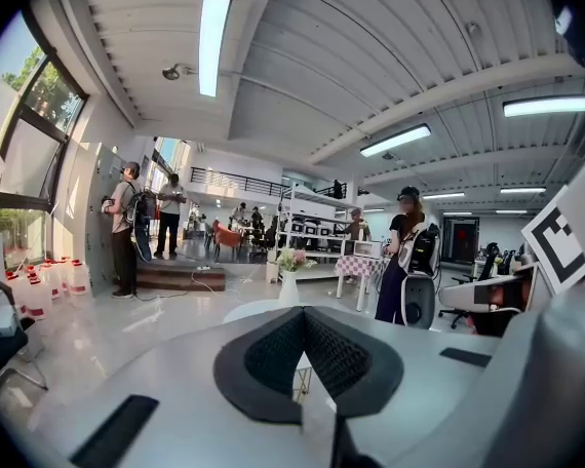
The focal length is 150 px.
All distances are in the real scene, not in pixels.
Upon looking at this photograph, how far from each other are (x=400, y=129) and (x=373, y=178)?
2.038m

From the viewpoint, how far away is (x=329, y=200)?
129.39 inches

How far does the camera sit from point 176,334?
1100 millimetres

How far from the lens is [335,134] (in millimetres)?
2431

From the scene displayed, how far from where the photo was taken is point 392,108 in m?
1.468

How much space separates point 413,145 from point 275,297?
3.577 meters

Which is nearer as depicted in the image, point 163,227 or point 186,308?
point 186,308

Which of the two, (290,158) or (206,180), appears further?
(206,180)

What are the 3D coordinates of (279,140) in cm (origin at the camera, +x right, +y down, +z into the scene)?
(-27.4, -189.3, 282.6)

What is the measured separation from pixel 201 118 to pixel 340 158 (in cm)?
292.5

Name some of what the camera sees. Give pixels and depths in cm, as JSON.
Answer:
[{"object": "vase", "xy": [287, 285], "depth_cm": 71.5}]

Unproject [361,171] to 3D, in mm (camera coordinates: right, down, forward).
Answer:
(1835, -1666, 3715)

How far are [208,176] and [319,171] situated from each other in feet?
14.687

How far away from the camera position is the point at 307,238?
3.804 m

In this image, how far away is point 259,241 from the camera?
375.7cm

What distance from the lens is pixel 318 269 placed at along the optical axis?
11.557 feet

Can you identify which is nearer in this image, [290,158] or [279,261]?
[279,261]

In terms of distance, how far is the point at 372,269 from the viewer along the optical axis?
1.933 m
